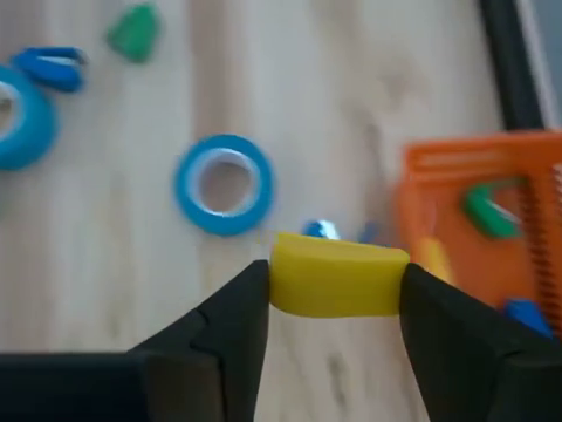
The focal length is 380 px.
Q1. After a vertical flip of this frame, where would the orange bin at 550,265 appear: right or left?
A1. right

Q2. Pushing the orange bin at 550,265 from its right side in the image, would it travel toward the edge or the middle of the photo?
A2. the middle

